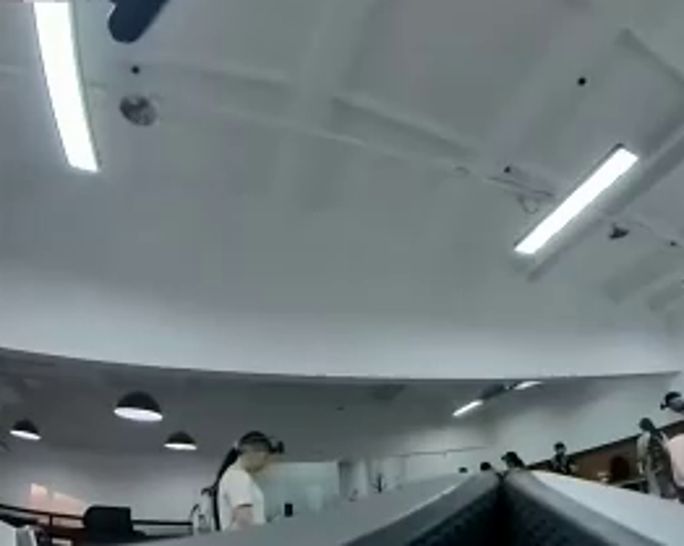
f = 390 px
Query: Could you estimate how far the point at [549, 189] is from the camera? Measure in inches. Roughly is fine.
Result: about 141 in
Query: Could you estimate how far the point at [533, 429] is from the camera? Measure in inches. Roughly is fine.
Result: about 249 in
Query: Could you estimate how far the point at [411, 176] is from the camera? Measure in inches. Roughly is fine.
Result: about 148 in
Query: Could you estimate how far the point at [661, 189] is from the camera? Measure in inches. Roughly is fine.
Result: about 130 in
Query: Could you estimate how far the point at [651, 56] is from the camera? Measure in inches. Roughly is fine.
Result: about 88 in
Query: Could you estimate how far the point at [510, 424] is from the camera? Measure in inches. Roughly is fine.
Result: about 252 in
